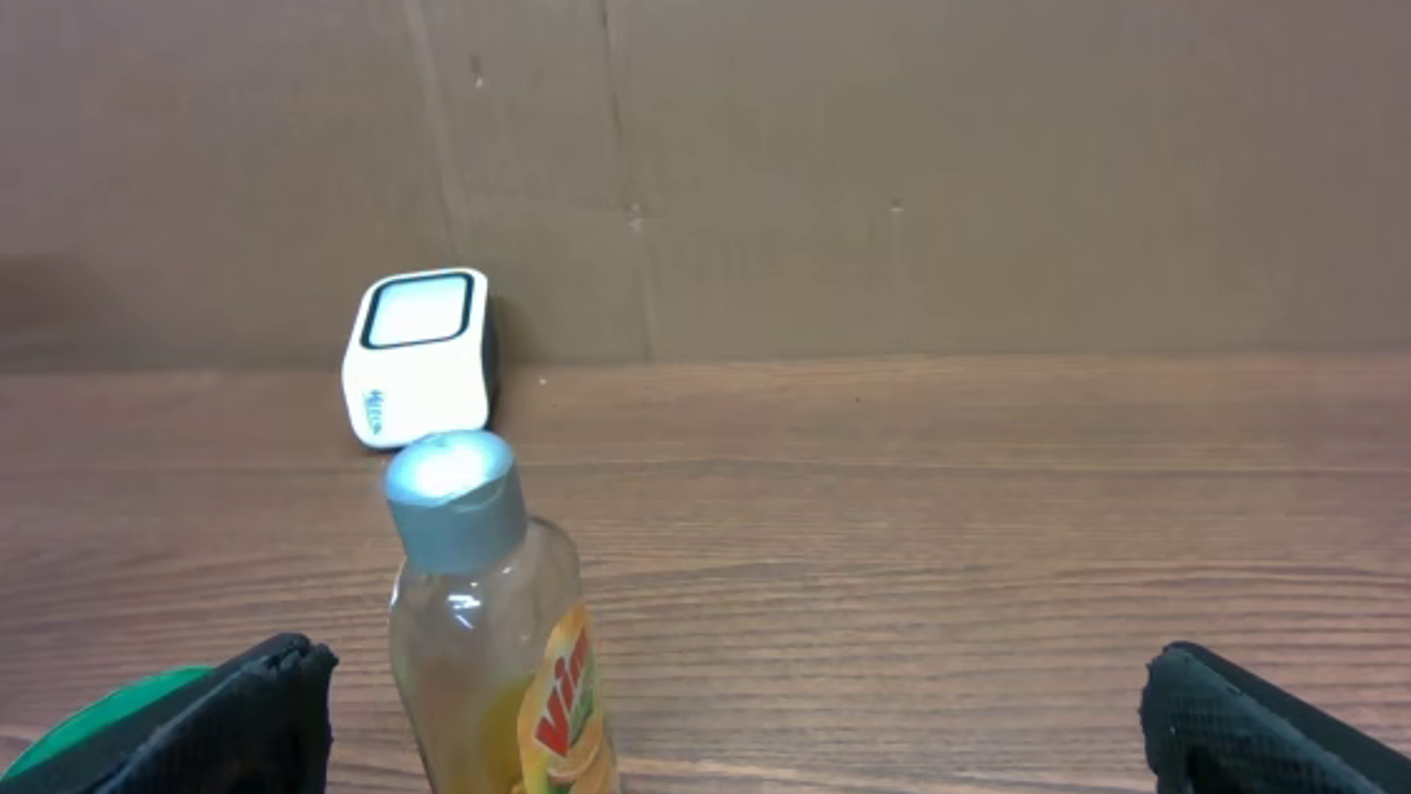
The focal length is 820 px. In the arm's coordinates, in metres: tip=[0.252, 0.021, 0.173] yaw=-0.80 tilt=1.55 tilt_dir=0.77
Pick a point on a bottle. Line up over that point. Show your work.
Bottle: pixel (493, 659)
Going straight down, the gripper lands: below the image
Error right in the image ≈ -0.071 m
Error up in the image ≈ 0.080 m
Image right, in the arm's axes = (cos(yaw), sin(yaw)) = (cos(-0.80), sin(-0.80)) = (0.697, -0.717)
Image up, in the arm's axes = (-sin(yaw), cos(yaw)) = (0.717, 0.697)
Move = error right × image right + error up × image up = -0.071 × (0.697, -0.717) + 0.080 × (0.717, 0.697) = (0.008, 0.107) m
New position = tip + move = (0.252, 0.021) + (0.008, 0.107) = (0.260, 0.128) m
Length of the move = √(0.008² + 0.107²) = 0.107 m
Already lined up (within 0.02 m)? 0.107 ≥ 0.02, so no
